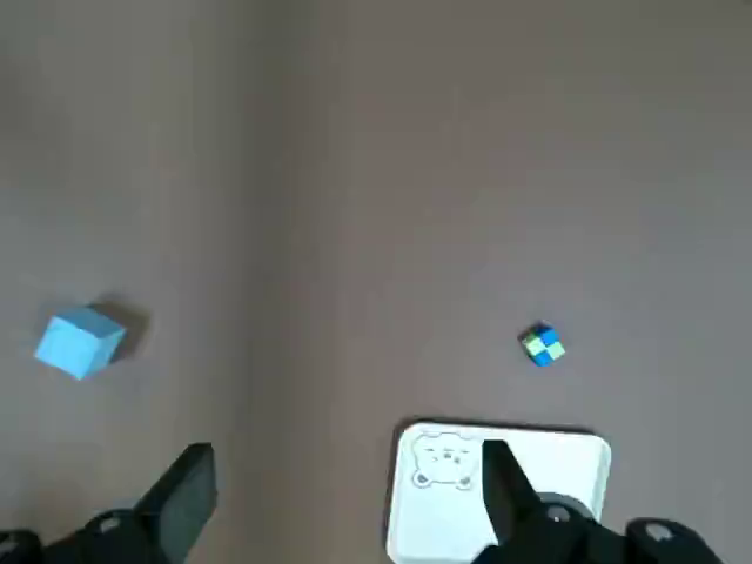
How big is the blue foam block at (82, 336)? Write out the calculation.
Physical size ~ 7.9 cm
Opposite edges: (66, 370), (95, 311)
Size in pixels = sqrt((95 - 66)**2 + (370 - 311)**2) = 66 px
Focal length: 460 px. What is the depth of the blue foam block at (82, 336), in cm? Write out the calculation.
Distance from the camera = focal length * physical size / size in pixels = 460 * 7.9 / 66 = 55.1 cm
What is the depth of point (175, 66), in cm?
56.9
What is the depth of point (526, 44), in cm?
58.4
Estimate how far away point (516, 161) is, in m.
0.601
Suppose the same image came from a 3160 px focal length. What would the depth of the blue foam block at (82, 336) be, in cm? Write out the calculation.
Distance from the camera = focal length * physical size / size in pixels = 3160 * 7.9 / 66 = 378.2 cm
